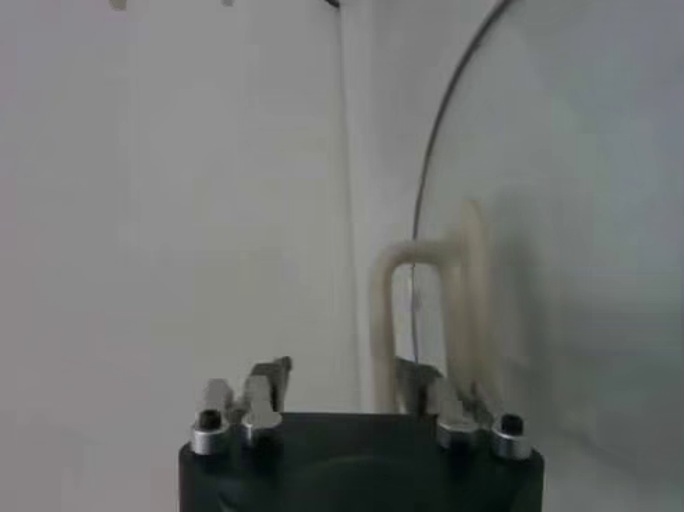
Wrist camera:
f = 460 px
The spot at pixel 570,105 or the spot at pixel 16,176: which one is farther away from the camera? The spot at pixel 16,176 is deeper.
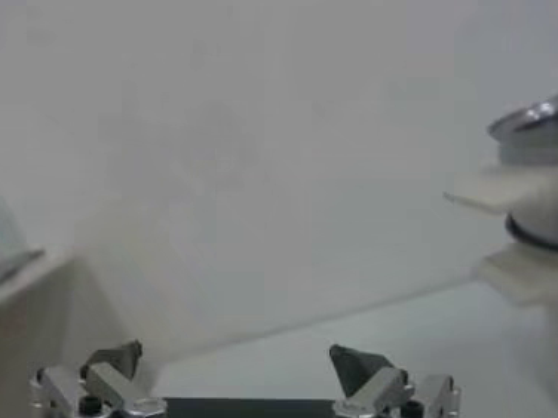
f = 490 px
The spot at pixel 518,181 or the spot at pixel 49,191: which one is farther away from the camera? The spot at pixel 49,191 is deeper.
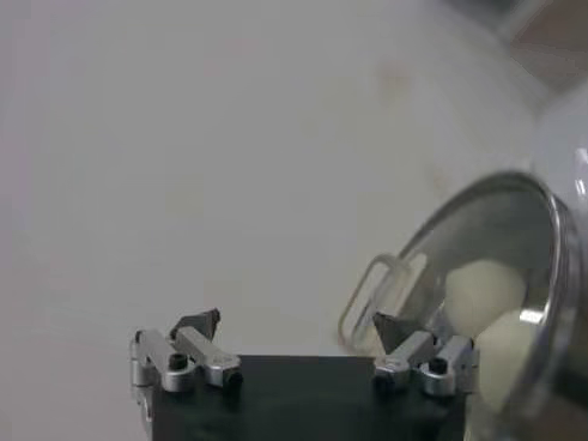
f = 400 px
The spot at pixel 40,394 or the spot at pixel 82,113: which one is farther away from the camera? The spot at pixel 82,113 is deeper.
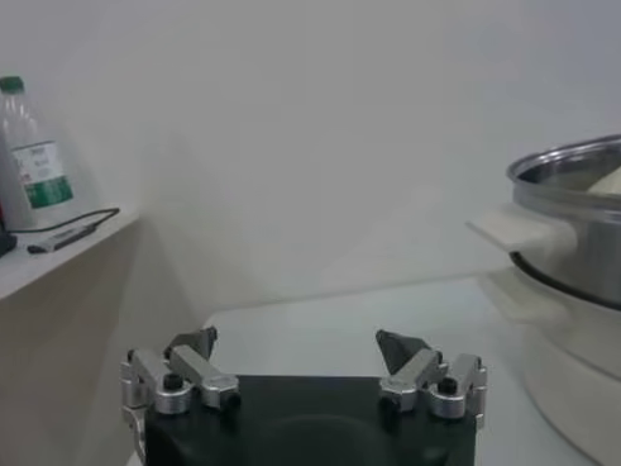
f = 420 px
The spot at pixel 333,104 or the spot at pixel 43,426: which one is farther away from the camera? The spot at pixel 43,426 is deeper.
